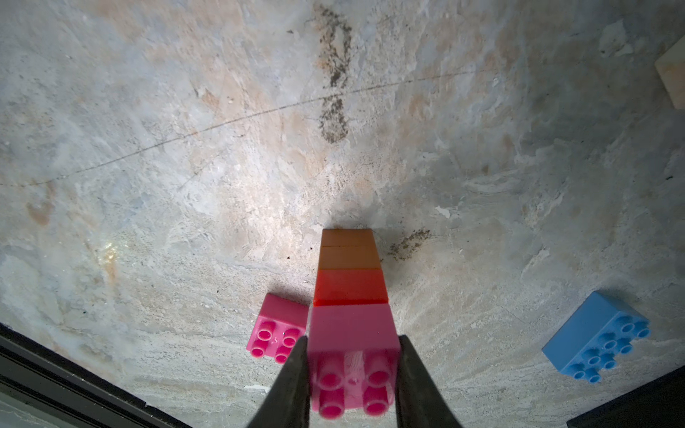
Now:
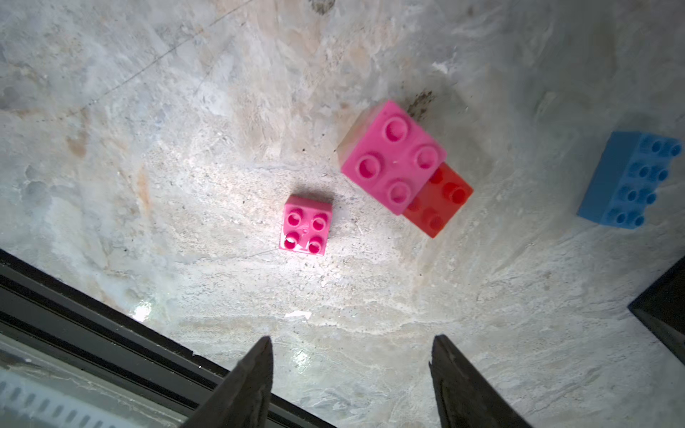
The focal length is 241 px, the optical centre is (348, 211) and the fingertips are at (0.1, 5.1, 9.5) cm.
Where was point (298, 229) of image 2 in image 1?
[269, 339]
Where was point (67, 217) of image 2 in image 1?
[22, 275]
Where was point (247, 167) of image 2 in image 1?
[226, 263]
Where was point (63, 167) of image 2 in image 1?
[21, 231]
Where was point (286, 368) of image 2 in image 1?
[238, 426]
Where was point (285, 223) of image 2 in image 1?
[256, 332]
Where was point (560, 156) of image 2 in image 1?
[539, 302]
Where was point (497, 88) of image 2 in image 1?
[495, 239]
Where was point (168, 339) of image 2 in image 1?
[121, 389]
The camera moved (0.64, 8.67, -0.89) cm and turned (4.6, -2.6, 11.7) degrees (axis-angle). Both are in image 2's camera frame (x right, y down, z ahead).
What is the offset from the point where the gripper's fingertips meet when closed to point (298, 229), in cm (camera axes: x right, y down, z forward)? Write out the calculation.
Match in image 1: (269, 339)
Lens distortion: small
Corrected for the turn = (269, 339) rotated by (-4.6, 2.6, -11.7) degrees = (308, 376)
Parallax in y = 376 - 229 = 147 px
Pixels from centre = 376 - 211 = 165 px
Depth = (focal length · move down - pixels from centre · move ahead) / parallax = (241 · 8.67 - 165 · (-0.89)) / 147 = (2089.47 - (-146.85)) / 147 = 2236.32 / 147 = 15.2 cm
Right of the camera = (x - centre x) · depth / focal length = (298 - 348) · 15.2 / 241 = -3.2 cm
Down from the camera = (y - centre y) · depth / focal length = (229 - 211) · 15.2 / 241 = 1.1 cm
Offset = (right, down, depth) - fingertips = (-3.2, 1.1, 15.2) - (0.1, 5.1, 9.5) = (-3.3, -4.0, 5.7) cm
Is that point where the fingertips would close? no
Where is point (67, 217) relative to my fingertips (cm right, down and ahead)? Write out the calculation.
Match in image 1: (22, 275)
Lens distortion: small
Corrected for the turn = (22, 275) rotated by (-4.6, 2.6, -11.7) degrees = (61, 355)
Parallax in y = 355 - 217 = 138 px
Pixels from centre = 355 - 211 = 144 px
Depth = (focal length · move down - pixels from centre · move ahead) / parallax = (241 · 8.67 - 144 · (-0.89)) / 138 = (2089.47 - (-128.16)) / 138 = 2217.63 / 138 = 16.1 cm
Right of the camera = (x - centre x) · depth / focal length = (67 - 348) · 16.1 / 241 = -18.8 cm
Down from the camera = (y - centre y) · depth / focal length = (217 - 211) · 16.1 / 241 = 0.4 cm
Offset = (right, down, depth) - fingertips = (-18.8, 0.4, 16.1) - (0.1, 5.1, 9.5) = (-18.9, -4.7, 6.6) cm
Is that point where the fingertips would close? no
